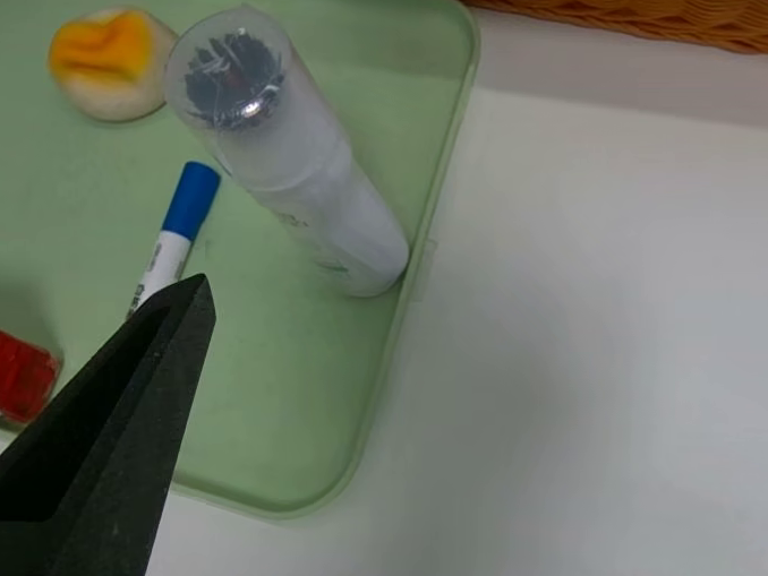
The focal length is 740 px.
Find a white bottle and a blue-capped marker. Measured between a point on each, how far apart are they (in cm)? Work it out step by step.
White bottle: at (245, 96), depth: about 20.0 cm
Blue-capped marker: at (199, 181), depth: about 35.9 cm
Offset across the image: about 6.3 cm
Depth offset = 35.9 - 20.0 = 15.9 cm
Straight-line distance = sqrt(offset across the image^2 + depth offset^2) = sqrt(6.3^2 + 15.9^2) = 17.1 cm
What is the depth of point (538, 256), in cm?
33.6
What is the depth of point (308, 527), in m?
0.315
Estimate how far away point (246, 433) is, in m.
0.331
